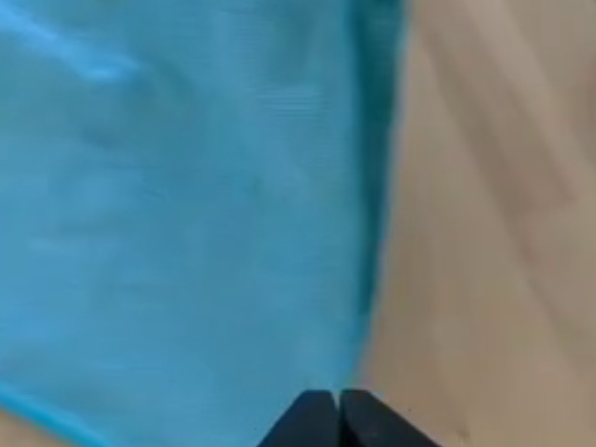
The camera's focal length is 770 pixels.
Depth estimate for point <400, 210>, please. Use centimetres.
That's 31 cm.

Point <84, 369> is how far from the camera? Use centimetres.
It's about 27 cm away.

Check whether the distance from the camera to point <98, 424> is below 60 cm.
yes

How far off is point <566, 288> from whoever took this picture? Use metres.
Close to 0.30 m.

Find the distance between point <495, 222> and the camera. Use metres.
Its depth is about 0.31 m.

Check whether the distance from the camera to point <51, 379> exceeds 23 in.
no

